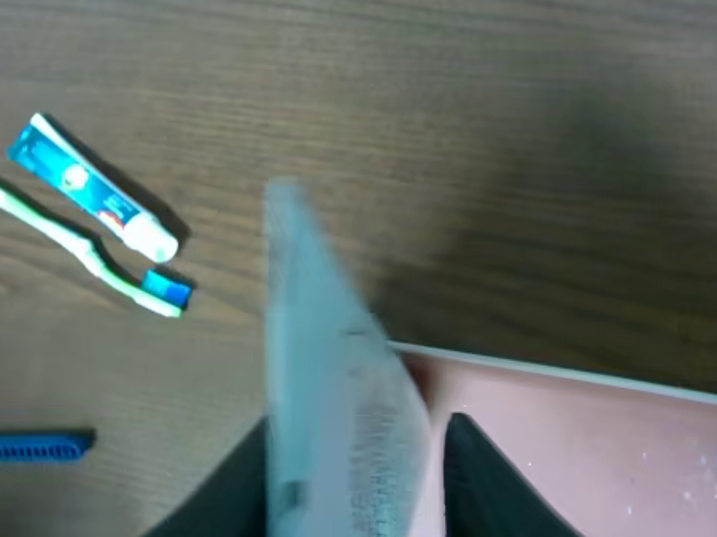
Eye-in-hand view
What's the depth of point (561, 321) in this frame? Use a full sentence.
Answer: Point (561, 321) has a depth from the camera of 257 mm.
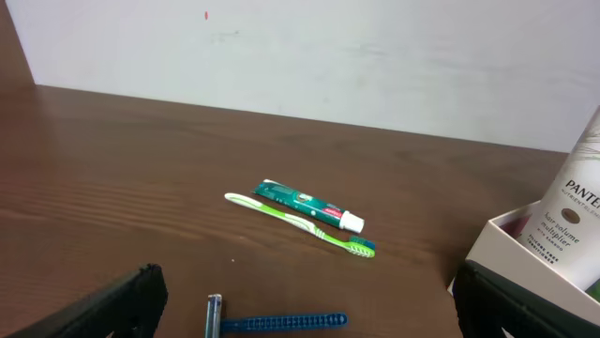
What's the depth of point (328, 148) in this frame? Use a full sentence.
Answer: Point (328, 148) has a depth from the camera of 520 mm.
